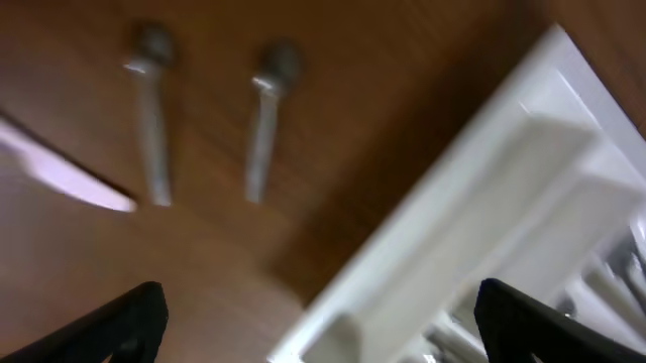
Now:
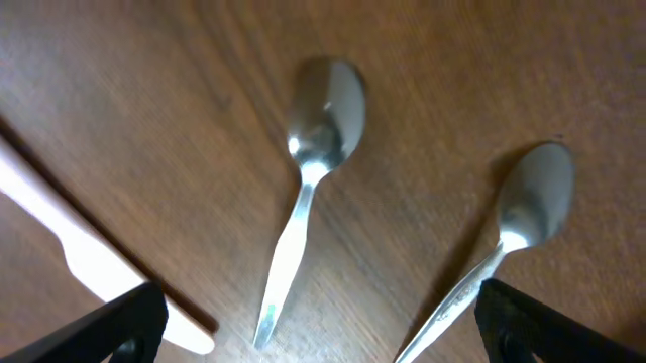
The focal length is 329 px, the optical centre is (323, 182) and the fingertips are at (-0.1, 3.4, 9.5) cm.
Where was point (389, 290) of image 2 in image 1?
[221, 141]
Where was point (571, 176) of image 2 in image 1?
[294, 52]
